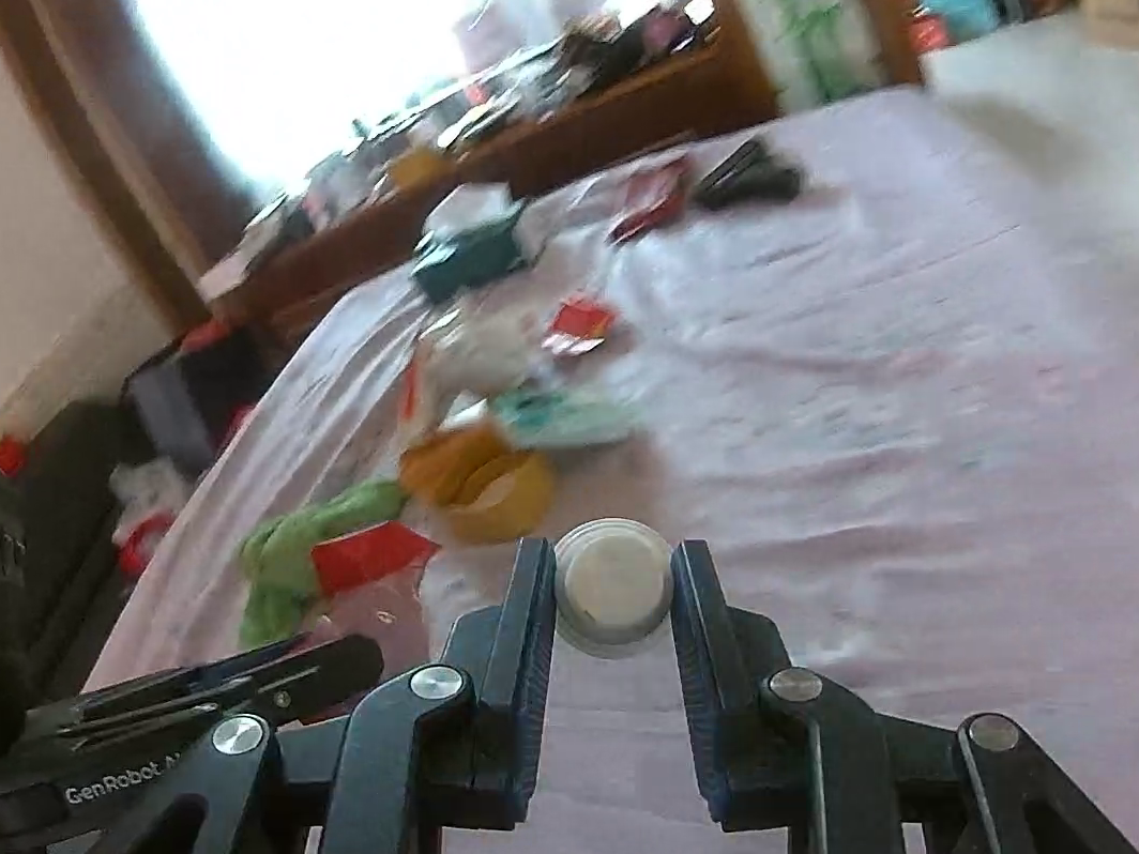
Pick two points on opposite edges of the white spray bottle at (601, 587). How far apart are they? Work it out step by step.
True span ≈ 2.0 cm
Endpoints: (555, 587), (672, 587)
Span in the image = 672 - 555 = 117 px
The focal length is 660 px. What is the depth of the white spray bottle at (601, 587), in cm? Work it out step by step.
Depth = focal length * true span / span in the image = 660 * 2.0 / 117 = 11.3 cm
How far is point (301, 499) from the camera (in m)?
0.53
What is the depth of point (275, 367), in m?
1.46
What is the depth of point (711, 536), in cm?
31.5
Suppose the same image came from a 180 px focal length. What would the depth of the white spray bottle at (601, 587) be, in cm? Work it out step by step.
Depth = focal length * true span / span in the image = 180 * 2.0 / 117 = 3.1 cm
